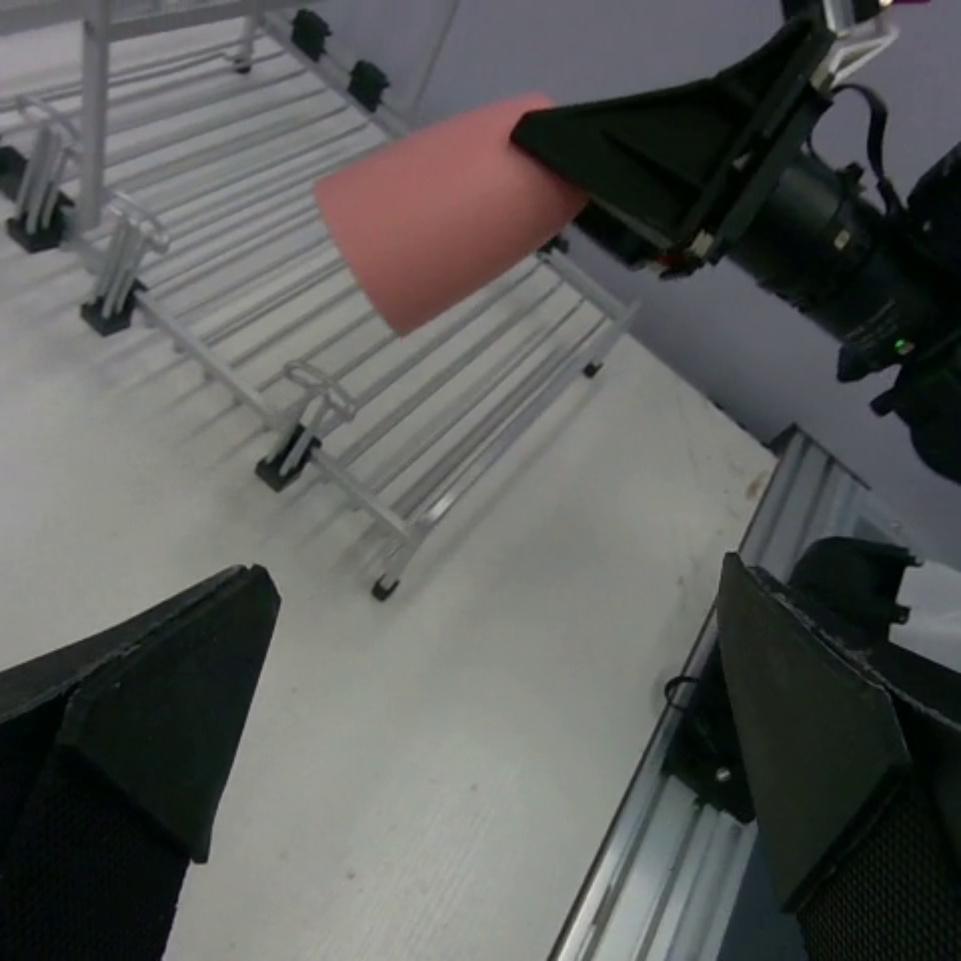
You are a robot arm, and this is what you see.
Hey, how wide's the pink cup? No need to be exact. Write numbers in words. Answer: nine centimetres
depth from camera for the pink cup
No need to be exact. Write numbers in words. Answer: thirty-two centimetres
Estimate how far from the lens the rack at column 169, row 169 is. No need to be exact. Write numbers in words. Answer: fifty-nine centimetres
